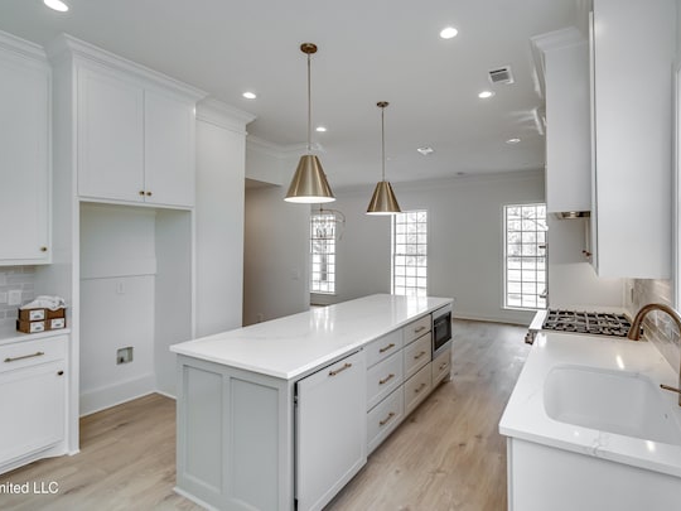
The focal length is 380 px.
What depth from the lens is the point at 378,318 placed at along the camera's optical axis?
2.91m

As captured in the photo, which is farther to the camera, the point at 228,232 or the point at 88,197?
the point at 228,232

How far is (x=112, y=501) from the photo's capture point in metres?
2.15

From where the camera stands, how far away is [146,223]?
3646mm

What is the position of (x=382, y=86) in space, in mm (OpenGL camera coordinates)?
(356, 1405, -3124)

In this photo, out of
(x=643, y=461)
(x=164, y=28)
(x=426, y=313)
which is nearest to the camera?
(x=643, y=461)

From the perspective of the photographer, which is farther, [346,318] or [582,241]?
[582,241]

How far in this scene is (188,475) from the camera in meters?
2.14

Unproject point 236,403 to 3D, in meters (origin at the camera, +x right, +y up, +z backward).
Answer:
(-0.51, -0.73, -1.90)

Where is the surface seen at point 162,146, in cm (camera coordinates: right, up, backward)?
(-143, 87, -310)

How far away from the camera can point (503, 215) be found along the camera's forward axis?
6962 millimetres

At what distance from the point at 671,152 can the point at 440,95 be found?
6.64ft

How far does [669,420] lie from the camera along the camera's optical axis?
4.24 ft

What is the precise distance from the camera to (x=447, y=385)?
392cm

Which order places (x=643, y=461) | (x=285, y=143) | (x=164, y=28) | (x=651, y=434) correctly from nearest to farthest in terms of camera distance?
(x=643, y=461)
(x=651, y=434)
(x=164, y=28)
(x=285, y=143)

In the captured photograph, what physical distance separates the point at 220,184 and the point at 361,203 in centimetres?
520

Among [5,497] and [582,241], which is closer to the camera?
[5,497]

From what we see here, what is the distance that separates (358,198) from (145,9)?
6.66 meters

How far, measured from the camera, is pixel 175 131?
10.5 feet

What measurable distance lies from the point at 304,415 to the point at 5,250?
2.30 meters

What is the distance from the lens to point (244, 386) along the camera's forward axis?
187cm

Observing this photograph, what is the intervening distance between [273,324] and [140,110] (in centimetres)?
193

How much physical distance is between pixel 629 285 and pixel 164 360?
4.28 meters
